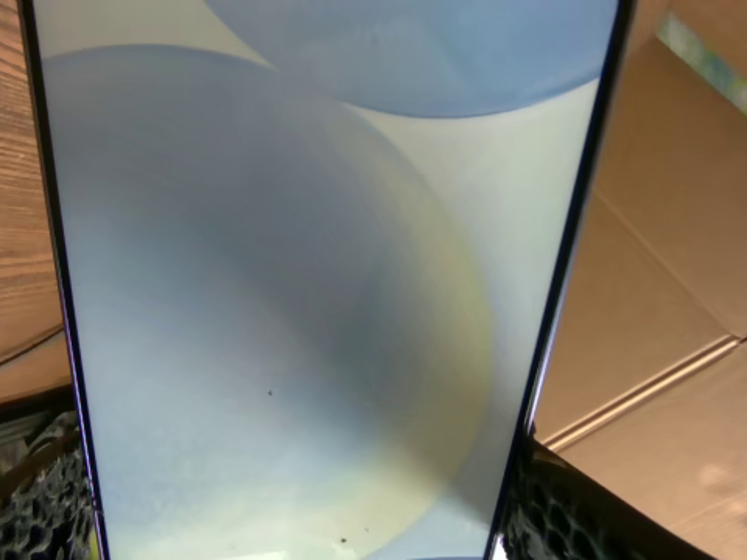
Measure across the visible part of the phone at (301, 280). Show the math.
Actual size ≈ 7.4 cm
Endpoints: (59, 280), (564, 280)
Size in the image = 564 − 59 = 505 px
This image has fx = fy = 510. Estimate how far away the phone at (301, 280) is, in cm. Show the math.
Distance from the camera = focal length × actual size / size in the image = 510 × 7.4 / 505 = 7.5 cm
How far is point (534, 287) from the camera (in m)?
0.075
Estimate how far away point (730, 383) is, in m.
0.758
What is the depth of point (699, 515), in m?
0.781
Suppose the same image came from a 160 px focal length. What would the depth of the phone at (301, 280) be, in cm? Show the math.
Distance from the camera = focal length × actual size / size in the image = 160 × 7.4 / 505 = 2.3 cm
